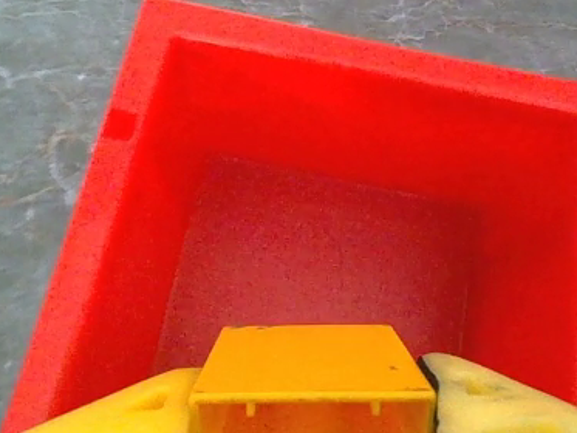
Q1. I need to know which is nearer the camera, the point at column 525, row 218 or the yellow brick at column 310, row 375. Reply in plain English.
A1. The yellow brick at column 310, row 375, it seems.

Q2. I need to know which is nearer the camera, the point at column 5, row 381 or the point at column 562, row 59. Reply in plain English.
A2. The point at column 5, row 381, it seems.

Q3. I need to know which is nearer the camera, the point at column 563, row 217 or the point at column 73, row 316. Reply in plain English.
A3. The point at column 73, row 316, it seems.

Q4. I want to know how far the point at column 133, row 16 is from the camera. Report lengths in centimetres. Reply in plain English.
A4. 23 centimetres or so.

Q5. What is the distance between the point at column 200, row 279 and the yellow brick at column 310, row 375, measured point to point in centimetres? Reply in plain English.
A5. Approximately 12 centimetres.

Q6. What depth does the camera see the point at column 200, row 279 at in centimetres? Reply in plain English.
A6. Roughly 20 centimetres.

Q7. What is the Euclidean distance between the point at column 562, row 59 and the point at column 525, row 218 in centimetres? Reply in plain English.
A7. Estimated: 9 centimetres.

